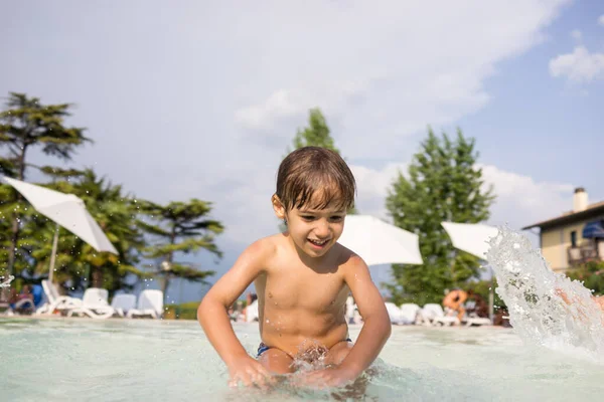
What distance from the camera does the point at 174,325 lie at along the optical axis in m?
11.0

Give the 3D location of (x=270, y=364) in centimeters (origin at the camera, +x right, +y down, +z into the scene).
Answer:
(-15, 76, 246)

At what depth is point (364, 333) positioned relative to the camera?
2.22 meters

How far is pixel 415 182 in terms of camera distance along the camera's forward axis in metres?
27.3

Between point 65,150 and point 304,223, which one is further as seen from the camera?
point 65,150

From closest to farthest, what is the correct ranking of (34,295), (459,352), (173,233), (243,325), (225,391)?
1. (225,391)
2. (459,352)
3. (243,325)
4. (34,295)
5. (173,233)

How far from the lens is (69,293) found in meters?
24.0

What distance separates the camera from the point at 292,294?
2619 millimetres

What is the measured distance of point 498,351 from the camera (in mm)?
6004

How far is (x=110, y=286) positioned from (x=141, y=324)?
15406 millimetres

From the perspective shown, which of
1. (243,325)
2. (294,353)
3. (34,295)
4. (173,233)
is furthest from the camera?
(173,233)

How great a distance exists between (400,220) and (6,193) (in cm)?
1861

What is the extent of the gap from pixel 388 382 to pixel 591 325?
2.63m

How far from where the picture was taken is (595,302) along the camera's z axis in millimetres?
4363

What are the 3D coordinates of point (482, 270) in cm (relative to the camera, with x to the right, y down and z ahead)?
(843, 326, 2473)

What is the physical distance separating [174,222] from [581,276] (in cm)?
2094

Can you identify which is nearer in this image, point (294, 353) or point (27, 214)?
point (294, 353)

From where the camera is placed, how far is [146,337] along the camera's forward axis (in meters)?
7.10

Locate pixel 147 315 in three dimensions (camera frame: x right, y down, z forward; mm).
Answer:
(-4616, 3413, 15836)

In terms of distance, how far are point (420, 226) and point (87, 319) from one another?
17937 mm

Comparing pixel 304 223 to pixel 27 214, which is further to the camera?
pixel 27 214

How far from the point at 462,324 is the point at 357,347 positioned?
15.1 m

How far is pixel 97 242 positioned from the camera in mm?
13984
